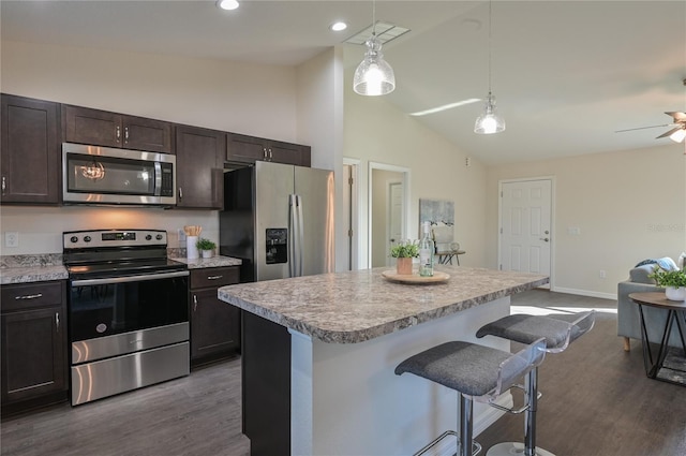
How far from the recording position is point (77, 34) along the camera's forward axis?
2.70 m

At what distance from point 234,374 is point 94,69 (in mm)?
2691

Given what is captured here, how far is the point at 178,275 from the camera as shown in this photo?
2.82 metres

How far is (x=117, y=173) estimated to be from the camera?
2799mm

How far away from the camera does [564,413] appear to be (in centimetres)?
237

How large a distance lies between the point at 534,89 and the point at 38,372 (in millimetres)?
5341

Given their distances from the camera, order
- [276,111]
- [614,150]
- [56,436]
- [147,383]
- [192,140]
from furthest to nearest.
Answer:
[614,150], [276,111], [192,140], [147,383], [56,436]

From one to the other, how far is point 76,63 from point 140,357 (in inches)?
91.2

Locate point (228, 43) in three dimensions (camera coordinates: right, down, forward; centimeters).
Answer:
(-98, -158, 317)

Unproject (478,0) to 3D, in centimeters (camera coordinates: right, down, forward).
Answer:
(110, -184, 298)

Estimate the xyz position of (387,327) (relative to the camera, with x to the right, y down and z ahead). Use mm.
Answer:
(137, 308, 1137)

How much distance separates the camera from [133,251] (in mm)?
3078

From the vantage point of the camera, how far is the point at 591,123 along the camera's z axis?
199 inches

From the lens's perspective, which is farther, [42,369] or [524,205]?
[524,205]

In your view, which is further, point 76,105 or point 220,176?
point 220,176

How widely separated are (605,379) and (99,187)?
4118mm

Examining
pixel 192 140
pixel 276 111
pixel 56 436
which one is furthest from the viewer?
pixel 276 111

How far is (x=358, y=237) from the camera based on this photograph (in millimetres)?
5250

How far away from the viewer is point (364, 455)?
1.55 metres

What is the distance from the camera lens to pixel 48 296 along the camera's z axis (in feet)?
7.66

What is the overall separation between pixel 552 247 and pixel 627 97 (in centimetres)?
287

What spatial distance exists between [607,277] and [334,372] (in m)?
6.17

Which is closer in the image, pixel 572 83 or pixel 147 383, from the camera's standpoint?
pixel 147 383
